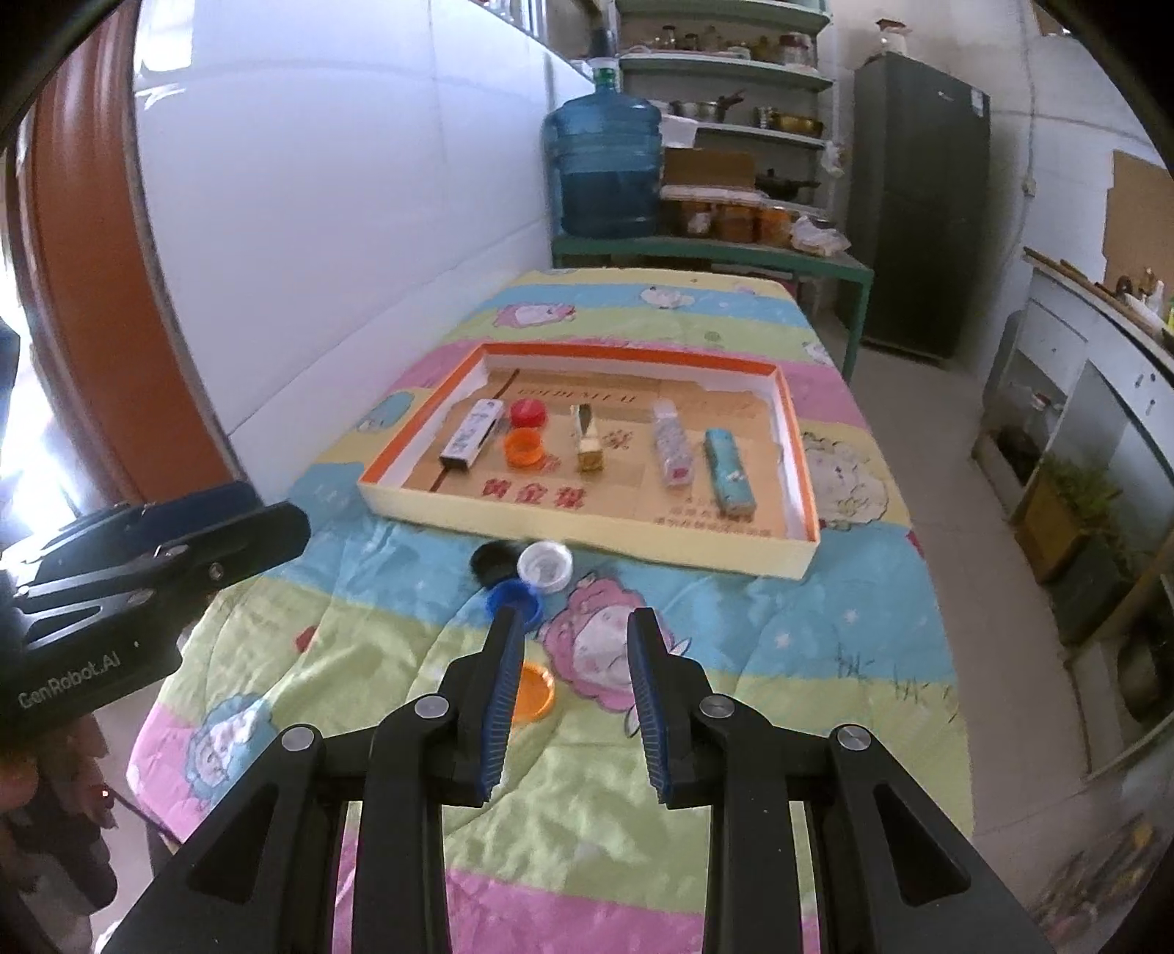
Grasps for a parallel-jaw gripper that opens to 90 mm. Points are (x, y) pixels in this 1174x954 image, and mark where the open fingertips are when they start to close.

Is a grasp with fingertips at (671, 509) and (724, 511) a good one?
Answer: No

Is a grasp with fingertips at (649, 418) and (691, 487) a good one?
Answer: Yes

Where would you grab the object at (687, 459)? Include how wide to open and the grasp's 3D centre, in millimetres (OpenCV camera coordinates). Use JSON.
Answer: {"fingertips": [[641, 449], [695, 447]], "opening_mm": 41, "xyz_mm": [69, -41, 339]}

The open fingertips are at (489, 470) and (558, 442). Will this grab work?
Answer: Yes

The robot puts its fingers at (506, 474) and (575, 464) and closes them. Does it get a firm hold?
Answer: No

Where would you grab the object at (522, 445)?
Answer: [[492, 459], [558, 449]]

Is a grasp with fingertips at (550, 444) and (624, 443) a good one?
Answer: Yes

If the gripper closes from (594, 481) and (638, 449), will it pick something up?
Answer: No

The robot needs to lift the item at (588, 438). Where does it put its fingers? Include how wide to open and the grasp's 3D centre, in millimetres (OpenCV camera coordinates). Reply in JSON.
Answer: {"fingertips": [[564, 448], [609, 442]], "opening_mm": 36, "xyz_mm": [6, -44, 348]}

